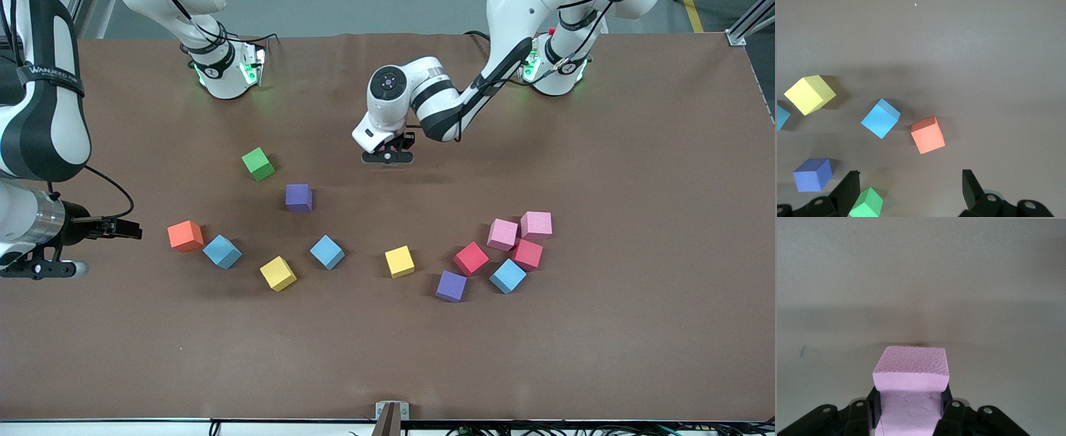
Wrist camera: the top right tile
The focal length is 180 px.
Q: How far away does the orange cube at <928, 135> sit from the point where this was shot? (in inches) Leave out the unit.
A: 16
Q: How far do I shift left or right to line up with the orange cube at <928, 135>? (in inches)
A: 1 right
